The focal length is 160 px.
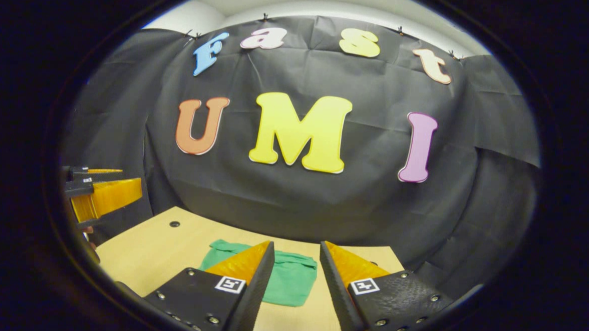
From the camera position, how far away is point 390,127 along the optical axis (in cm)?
51.5

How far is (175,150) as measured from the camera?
2.066 ft

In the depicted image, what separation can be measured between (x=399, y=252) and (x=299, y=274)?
0.530m

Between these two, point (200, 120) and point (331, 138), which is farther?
point (200, 120)

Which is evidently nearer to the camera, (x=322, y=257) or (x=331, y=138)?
(x=322, y=257)

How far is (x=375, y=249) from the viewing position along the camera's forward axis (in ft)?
1.809

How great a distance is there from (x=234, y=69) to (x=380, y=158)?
0.774 meters

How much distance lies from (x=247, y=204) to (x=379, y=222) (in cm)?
55.0

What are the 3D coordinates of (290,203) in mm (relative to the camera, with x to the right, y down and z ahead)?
(-16, 162, 582)

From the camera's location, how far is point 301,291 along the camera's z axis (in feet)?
1.064

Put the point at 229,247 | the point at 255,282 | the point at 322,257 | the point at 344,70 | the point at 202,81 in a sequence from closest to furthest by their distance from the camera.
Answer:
the point at 255,282 < the point at 322,257 < the point at 229,247 < the point at 344,70 < the point at 202,81

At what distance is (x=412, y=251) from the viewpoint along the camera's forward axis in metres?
0.525

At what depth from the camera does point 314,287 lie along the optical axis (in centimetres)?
34.5

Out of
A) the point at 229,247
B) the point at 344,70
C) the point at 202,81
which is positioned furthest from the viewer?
the point at 202,81

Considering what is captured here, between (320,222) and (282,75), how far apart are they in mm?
699

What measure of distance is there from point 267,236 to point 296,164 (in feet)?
1.230

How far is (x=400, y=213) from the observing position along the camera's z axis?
1.732 ft

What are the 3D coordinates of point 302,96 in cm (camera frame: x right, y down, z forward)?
(2.8, -30.0, 56.2)

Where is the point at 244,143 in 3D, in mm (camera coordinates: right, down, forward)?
(-195, -97, 596)

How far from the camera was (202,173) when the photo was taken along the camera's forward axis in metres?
0.621

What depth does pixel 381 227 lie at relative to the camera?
0.555 m

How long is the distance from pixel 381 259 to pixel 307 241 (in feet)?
1.103

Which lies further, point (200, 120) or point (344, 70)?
point (200, 120)
